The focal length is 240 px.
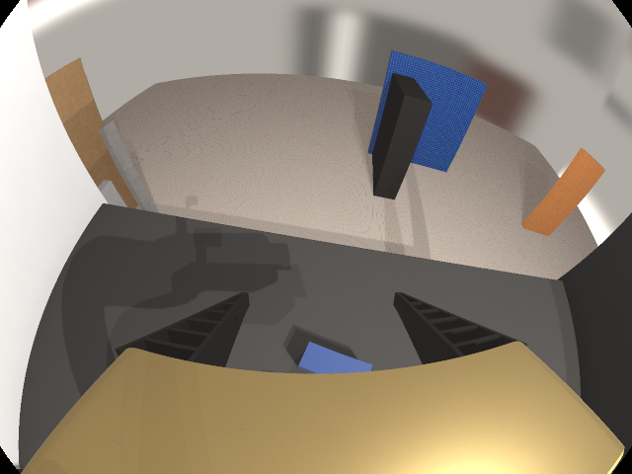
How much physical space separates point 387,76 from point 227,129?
1.741m

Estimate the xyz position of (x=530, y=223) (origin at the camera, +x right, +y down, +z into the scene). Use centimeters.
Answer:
(220.0, -13.7, 170.6)

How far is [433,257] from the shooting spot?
59.20 inches

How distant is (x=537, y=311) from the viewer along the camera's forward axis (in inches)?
12.03

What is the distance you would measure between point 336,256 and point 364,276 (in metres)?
0.053

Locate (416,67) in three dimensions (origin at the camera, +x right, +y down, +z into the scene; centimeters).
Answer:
(78.4, -132.5, 139.6)

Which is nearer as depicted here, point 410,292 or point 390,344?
point 390,344

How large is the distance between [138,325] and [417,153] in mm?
2367

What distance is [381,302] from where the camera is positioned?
12.43 inches

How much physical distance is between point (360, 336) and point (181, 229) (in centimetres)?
33.5

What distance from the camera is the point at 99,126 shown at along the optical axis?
0.980m

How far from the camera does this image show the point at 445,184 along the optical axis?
201.2cm

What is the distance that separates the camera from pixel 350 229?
1.591 meters

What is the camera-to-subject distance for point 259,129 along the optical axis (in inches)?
91.07

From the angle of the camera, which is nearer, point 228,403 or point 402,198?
point 228,403

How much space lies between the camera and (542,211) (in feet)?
5.079

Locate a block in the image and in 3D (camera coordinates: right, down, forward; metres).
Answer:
[330,361], at (0.015, 0.134, 0.229)

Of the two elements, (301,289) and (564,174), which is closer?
(301,289)
